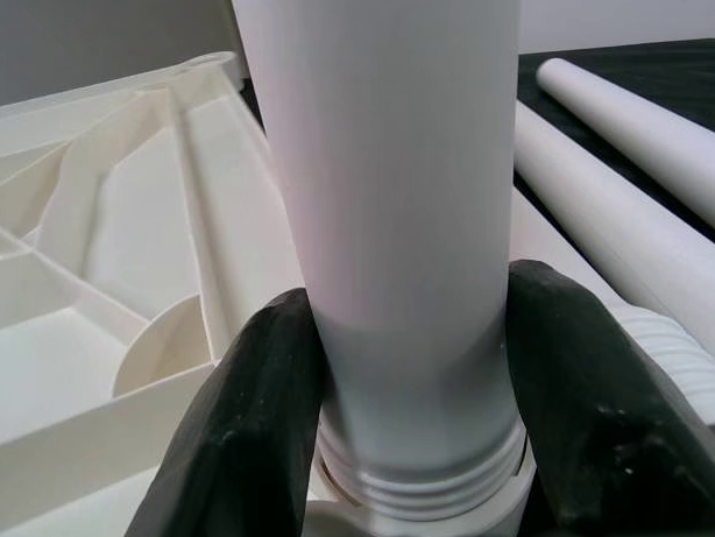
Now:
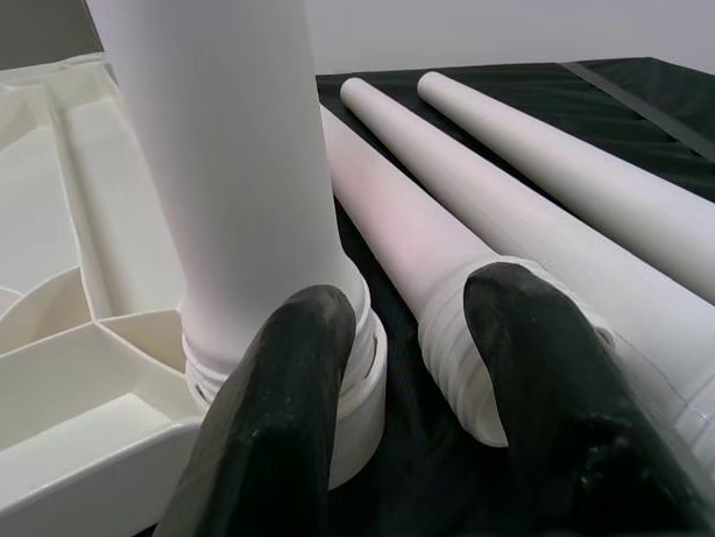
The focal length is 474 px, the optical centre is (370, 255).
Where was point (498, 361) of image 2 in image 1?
on the gripper
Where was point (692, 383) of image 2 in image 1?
out of view
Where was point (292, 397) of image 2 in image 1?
on the gripper
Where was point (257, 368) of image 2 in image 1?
on the gripper
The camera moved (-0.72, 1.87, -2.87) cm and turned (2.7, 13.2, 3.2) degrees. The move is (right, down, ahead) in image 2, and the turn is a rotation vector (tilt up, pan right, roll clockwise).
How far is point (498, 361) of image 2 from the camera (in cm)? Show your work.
Match in image 1: it moves with the camera, so can't triangulate
Estimated depth ≈ 7.9 cm
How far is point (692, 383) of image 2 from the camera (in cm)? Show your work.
Match in image 1: out of view, so can't triangulate
Estimated depth ≈ 10.7 cm
